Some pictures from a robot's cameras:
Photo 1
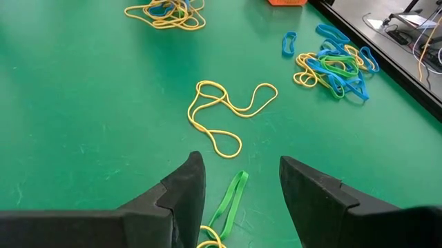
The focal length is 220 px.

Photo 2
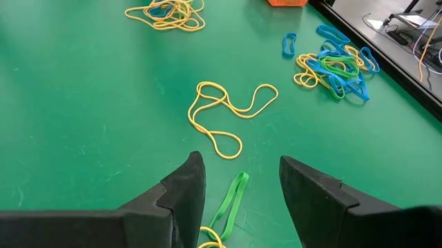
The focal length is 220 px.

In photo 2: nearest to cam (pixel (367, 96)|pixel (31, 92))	Pixel (31, 92).
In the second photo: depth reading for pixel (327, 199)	2.7 inches.
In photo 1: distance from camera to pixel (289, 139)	11.2 inches.
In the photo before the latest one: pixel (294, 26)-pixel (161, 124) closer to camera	Pixel (161, 124).
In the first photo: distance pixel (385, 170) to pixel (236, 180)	7.6 inches.
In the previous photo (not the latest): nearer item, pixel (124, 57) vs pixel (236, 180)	Pixel (236, 180).
